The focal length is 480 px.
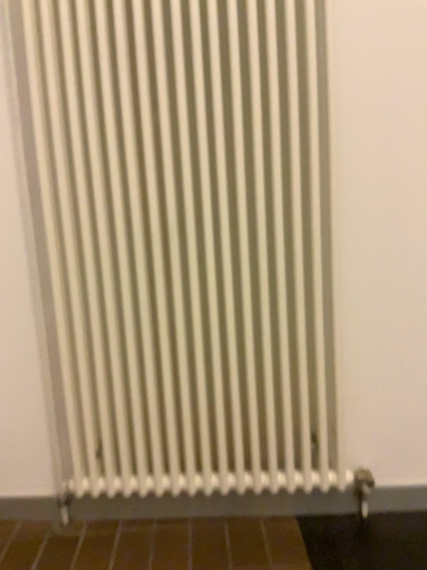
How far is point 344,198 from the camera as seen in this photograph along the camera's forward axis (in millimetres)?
1311

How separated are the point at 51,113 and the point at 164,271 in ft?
1.65

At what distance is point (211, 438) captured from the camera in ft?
4.71

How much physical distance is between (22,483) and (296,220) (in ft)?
3.80

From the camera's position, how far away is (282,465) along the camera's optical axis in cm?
135

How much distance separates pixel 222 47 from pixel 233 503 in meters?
1.27

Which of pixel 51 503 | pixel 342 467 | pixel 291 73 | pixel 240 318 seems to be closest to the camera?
pixel 291 73

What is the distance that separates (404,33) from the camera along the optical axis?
1235 mm

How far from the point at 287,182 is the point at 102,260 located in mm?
545

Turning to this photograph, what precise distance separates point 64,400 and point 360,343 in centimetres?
87

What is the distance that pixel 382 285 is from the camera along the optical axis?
1339mm

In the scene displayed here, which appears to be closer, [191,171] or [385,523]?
[191,171]

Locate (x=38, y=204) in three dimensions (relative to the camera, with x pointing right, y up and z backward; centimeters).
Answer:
(-49, 21, -136)

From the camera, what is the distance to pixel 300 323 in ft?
4.17

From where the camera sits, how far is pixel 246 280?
126 centimetres

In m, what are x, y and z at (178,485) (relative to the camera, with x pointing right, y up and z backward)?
(-0.10, -0.62, -1.45)

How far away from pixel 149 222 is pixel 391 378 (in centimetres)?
81

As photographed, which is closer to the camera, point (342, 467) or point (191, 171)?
point (191, 171)

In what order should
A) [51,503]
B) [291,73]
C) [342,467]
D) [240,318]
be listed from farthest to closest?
[51,503] → [342,467] → [240,318] → [291,73]

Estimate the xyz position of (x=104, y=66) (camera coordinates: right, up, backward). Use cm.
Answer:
(-27, 53, -121)

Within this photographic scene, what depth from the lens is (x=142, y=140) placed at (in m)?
1.23

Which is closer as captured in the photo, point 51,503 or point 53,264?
point 53,264

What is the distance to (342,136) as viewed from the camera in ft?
4.19
